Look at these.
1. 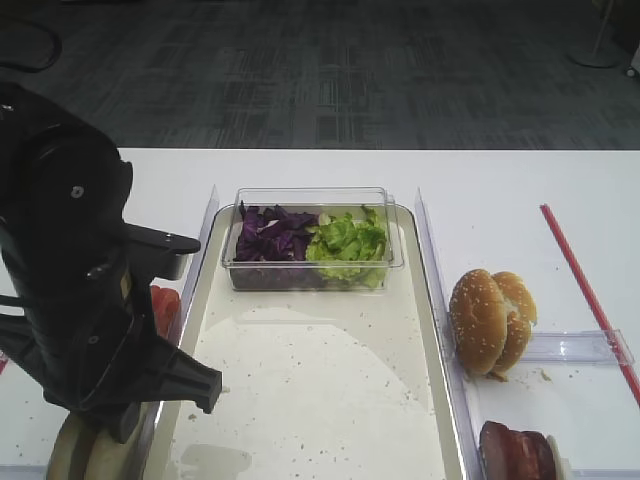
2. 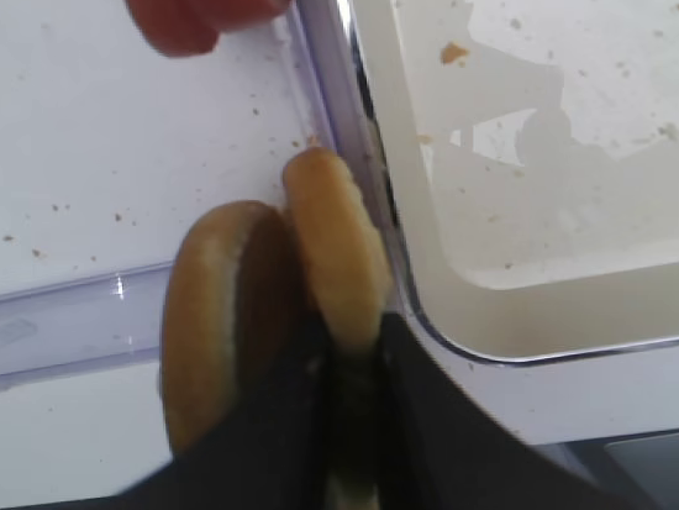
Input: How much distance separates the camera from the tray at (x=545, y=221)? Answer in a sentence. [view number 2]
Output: The camera is separated from the tray at (x=545, y=221) by 17.8 cm.
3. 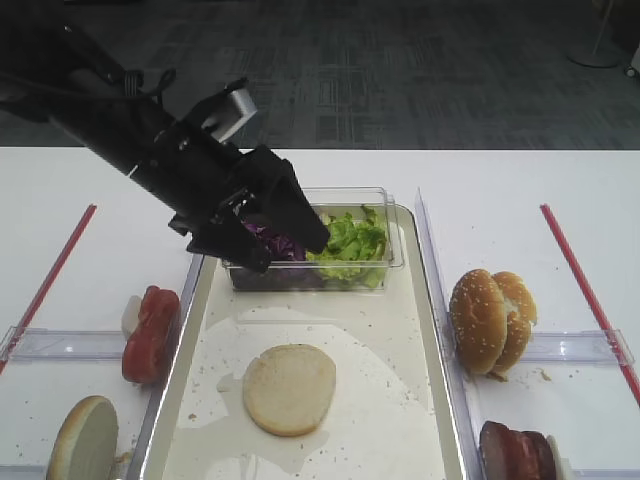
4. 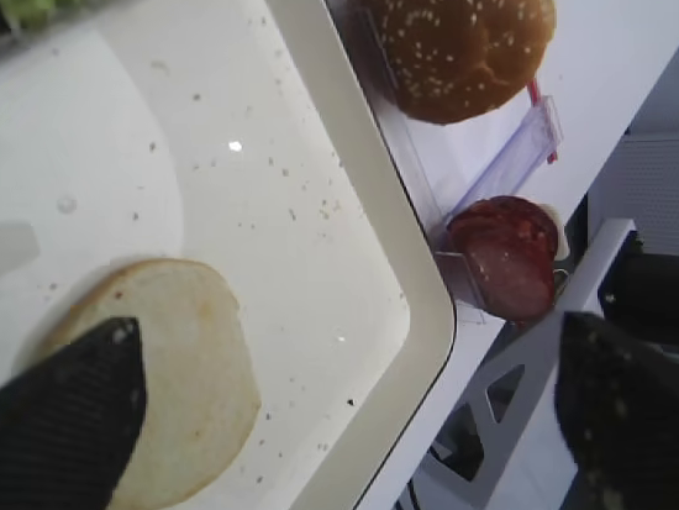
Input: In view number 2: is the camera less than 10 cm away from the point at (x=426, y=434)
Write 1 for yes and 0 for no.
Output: 1
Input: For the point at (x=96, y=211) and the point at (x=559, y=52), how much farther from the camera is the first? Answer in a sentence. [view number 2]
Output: Along the optical axis, the point at (x=96, y=211) is offset behind the point at (x=559, y=52) by 3.7 cm.
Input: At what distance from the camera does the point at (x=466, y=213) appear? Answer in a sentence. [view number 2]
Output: The point at (x=466, y=213) lies at roughly 17.9 cm from the camera.
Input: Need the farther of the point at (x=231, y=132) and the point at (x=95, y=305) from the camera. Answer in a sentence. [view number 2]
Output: Comparing the point at (x=231, y=132) with the point at (x=95, y=305), the object at greater depth is the point at (x=95, y=305).
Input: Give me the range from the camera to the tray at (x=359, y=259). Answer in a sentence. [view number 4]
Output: The image puts the tray at (x=359, y=259) at a depth of 30.5 cm.
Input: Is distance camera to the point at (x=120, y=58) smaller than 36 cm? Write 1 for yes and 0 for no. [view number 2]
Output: 1
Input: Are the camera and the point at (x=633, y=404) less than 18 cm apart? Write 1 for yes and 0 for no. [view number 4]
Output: 1
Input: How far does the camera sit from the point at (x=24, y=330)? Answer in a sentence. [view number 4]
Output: The camera is separated from the point at (x=24, y=330) by 19.7 cm.
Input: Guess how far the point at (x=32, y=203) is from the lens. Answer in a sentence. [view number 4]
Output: The point at (x=32, y=203) lies at roughly 19.4 cm from the camera.
